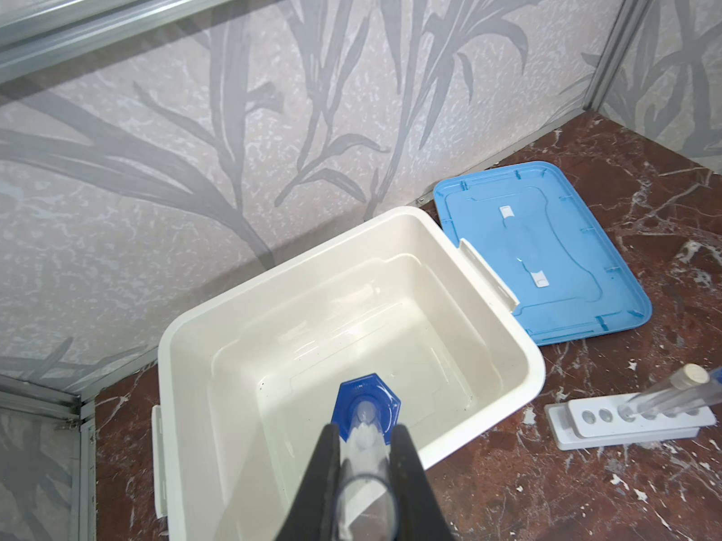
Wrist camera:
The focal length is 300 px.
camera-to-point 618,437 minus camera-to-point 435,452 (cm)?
approx. 11.3 cm
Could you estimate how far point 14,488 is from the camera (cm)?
approx. 42.0 cm
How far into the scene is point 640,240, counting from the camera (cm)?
approx. 48.6 cm
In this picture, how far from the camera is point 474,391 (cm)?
approx. 39.7 cm
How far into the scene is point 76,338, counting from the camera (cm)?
approx. 46.6 cm
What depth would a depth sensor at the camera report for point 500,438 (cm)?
approx. 37.8 cm
